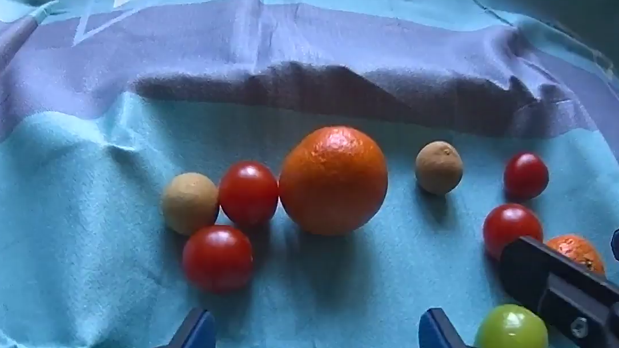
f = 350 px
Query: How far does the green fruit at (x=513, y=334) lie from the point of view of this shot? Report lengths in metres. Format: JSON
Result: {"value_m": 0.116}
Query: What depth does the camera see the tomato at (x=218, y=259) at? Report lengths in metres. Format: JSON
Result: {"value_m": 0.127}
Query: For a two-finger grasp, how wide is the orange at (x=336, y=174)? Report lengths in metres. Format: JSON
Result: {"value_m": 0.043}
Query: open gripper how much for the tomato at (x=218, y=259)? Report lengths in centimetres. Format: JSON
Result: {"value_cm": 2.8}
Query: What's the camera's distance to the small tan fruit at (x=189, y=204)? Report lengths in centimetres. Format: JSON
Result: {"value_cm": 13.5}
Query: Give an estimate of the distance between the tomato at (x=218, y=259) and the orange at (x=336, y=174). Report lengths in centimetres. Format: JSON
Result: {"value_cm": 5.4}
